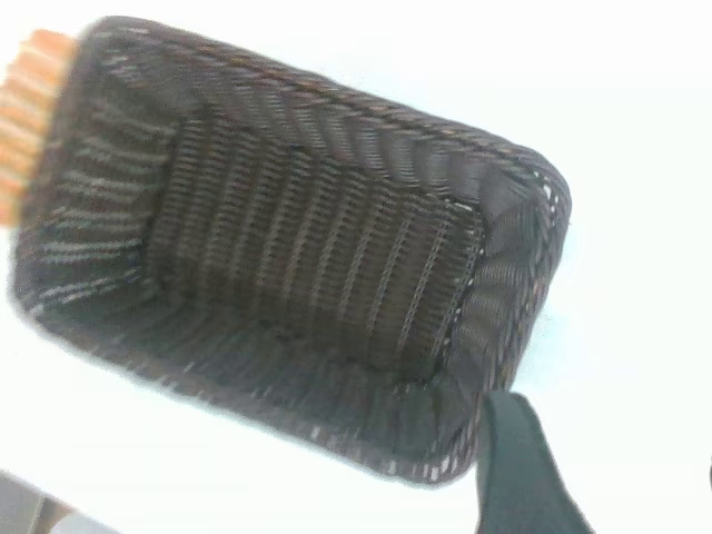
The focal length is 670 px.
the wicker basket width	7 in
longest side of the wicker basket	11 in
the wicker basket depth estimate	19 in
